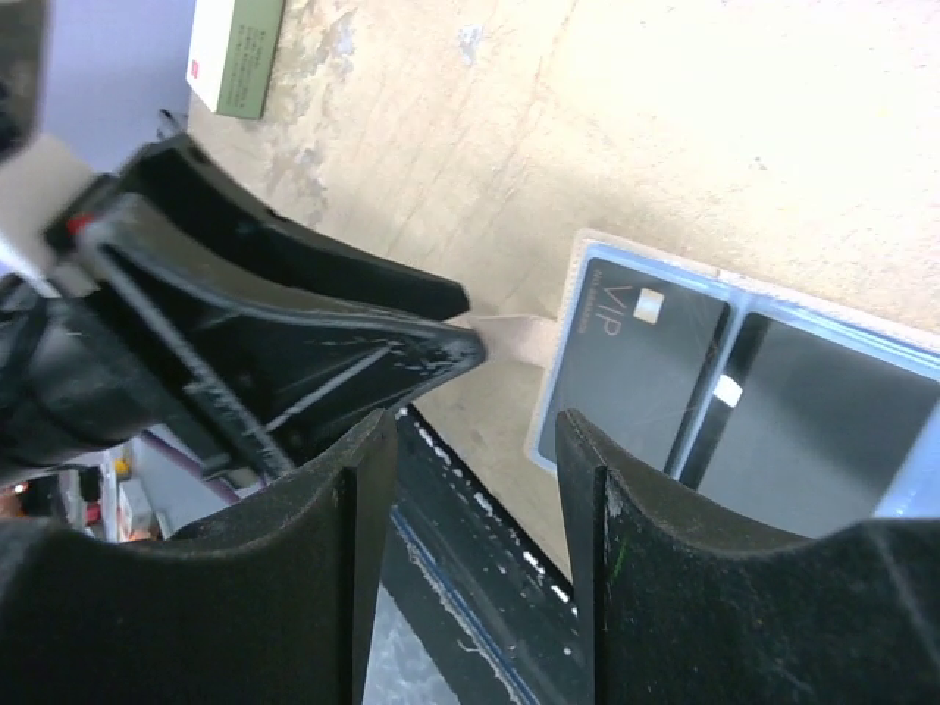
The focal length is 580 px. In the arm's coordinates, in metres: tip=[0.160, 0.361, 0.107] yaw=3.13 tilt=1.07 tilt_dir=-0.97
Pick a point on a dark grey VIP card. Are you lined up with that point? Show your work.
Dark grey VIP card: pixel (644, 334)
Where the gripper would land if lowered vertically: (647, 387)
Gap right in the image ≈ -0.001 m
Gap up in the image ≈ 0.019 m
Image right, in the arm's axes = (cos(yaw), sin(yaw)) = (cos(3.13), sin(3.13)) = (-1.000, 0.012)
Image up, in the arm's axes = (-sin(yaw), cos(yaw)) = (-0.012, -1.000)
Move = gap right × image right + gap up × image up = -0.001 × (-1.000, 0.012) + 0.019 × (-0.012, -1.000) = (0.001, -0.019) m
New position = tip + move = (0.160, 0.361) + (0.001, -0.019) = (0.161, 0.342) m
Distance to move = √(0.001² + (-0.019)²) = 0.019 m
Lined up (within 0.02 m)? 0.019 < 0.02, so yes
